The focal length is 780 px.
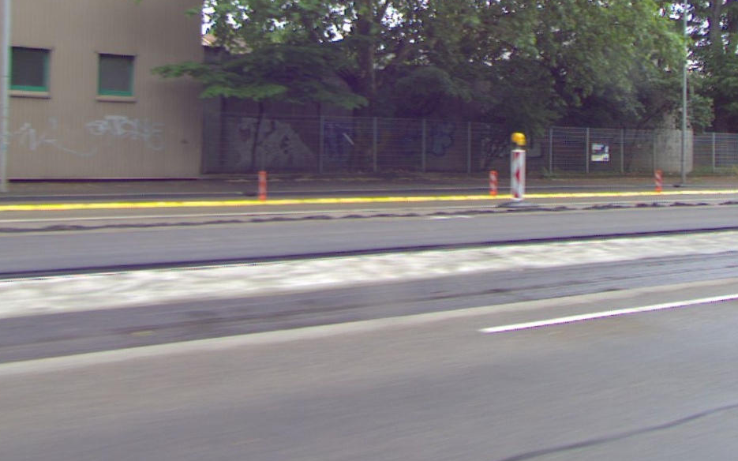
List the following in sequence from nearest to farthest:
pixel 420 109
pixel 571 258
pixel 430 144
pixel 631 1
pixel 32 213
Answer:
pixel 571 258 → pixel 32 213 → pixel 631 1 → pixel 420 109 → pixel 430 144

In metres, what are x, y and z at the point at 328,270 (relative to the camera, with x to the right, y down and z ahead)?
(-0.46, 0.42, 8.91)

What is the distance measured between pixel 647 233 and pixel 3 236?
9.80 meters

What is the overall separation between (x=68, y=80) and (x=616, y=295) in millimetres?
21347

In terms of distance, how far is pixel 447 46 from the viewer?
32631 millimetres

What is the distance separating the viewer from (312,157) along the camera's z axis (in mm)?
33369

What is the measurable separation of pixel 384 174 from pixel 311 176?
3233 mm

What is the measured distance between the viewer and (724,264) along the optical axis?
1024 cm

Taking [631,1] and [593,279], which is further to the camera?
[631,1]

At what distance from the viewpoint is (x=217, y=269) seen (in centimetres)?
872

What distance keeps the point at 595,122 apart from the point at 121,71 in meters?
25.1

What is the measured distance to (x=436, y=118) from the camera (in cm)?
3635

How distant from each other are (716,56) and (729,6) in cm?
367

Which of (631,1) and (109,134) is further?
(631,1)

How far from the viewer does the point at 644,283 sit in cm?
851

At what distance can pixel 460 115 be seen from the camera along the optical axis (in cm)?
3658

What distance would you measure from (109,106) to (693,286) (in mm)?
21270

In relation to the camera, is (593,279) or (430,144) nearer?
(593,279)

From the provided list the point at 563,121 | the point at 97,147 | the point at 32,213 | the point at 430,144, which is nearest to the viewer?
the point at 32,213

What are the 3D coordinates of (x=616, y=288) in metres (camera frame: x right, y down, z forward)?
(2.49, 0.54, 8.12)

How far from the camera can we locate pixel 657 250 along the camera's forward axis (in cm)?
1112

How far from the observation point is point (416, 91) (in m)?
33.6

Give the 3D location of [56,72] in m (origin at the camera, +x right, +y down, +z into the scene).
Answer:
(-10.14, -4.90, 24.29)
